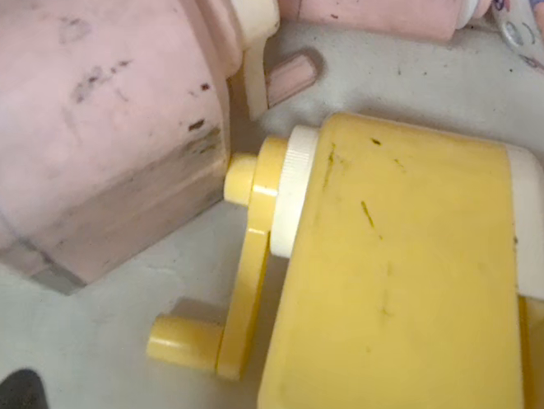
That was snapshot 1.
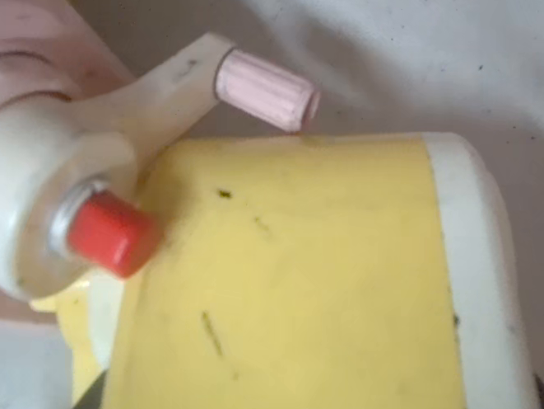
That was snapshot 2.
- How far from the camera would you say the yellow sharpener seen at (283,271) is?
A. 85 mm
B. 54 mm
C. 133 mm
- A. 85 mm
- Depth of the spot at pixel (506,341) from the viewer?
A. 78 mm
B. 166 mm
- A. 78 mm
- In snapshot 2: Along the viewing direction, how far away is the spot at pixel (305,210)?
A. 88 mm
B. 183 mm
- A. 88 mm
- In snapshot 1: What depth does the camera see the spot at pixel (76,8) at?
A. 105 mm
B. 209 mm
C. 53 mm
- A. 105 mm
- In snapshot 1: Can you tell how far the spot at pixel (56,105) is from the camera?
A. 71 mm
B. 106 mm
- B. 106 mm
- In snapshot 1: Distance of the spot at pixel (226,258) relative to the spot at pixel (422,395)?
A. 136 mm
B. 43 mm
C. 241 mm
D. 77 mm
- D. 77 mm
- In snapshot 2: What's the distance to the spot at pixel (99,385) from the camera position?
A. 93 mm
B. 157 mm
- A. 93 mm
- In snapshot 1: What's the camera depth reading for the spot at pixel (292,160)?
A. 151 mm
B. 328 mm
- A. 151 mm
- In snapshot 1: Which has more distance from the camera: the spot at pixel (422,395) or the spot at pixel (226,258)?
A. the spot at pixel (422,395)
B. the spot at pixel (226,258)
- B. the spot at pixel (226,258)
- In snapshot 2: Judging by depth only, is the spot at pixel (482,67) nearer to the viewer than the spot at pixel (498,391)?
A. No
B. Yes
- A. No
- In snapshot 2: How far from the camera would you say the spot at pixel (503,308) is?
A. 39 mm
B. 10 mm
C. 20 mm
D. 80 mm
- D. 80 mm
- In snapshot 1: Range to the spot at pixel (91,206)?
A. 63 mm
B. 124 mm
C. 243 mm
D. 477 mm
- B. 124 mm
